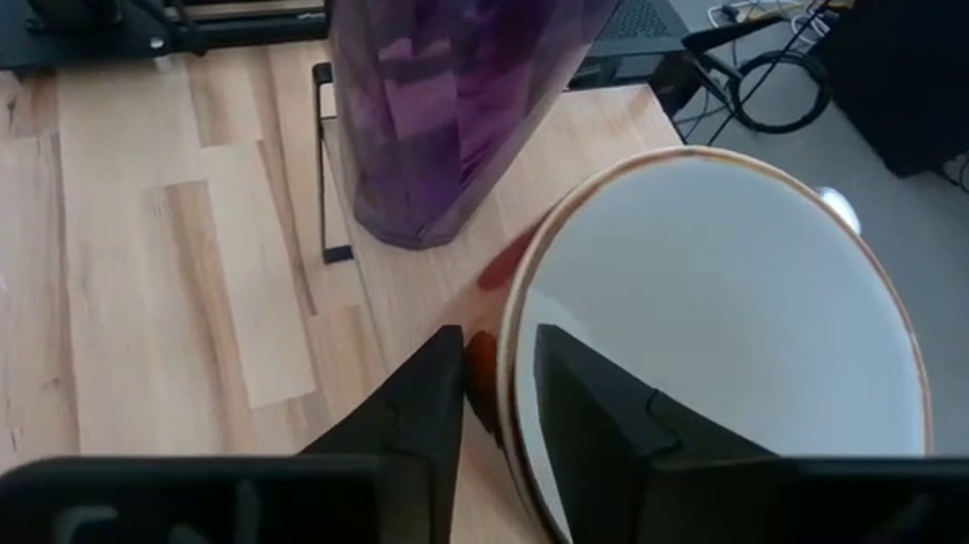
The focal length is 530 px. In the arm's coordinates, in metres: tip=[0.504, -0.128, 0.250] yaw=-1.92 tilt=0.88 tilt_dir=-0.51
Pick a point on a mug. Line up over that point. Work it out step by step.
Mug: pixel (699, 267)
Where the gripper would land: (506, 344)
Gap right in the picture ≈ 0.052 m
Gap up in the picture ≈ 0.025 m
Picture right, in the arm's axes = (cos(yaw), sin(yaw)) = (cos(-1.92), sin(-1.92)) = (-0.342, -0.940)
Picture up, in the arm's axes = (-sin(yaw), cos(yaw)) = (0.940, -0.342)
Move = gap right · picture right + gap up · picture up = 0.052 · (-0.342, -0.940) + 0.025 · (0.940, -0.342) = (0.006, -0.057) m
Goal = tip + move = (0.504, -0.128) + (0.006, -0.057) = (0.510, -0.185) m
Length of the move = √(0.006² + (-0.057)²) = 0.057 m
Lined up to begin with (within 0.02 m)? 0.057 ≥ 0.02, so no
